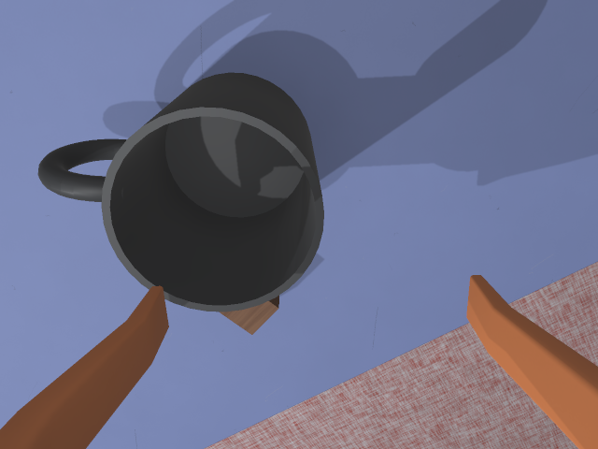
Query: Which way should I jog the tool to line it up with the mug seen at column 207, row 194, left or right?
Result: left
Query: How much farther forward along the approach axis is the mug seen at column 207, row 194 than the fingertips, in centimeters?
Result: 9.9 centimeters
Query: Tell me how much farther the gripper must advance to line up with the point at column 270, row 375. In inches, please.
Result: 4.3 inches
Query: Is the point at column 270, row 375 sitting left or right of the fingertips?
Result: left
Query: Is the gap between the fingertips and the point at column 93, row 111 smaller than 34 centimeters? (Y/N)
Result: Y
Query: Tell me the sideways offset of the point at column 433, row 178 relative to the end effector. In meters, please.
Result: right: 0.067 meters
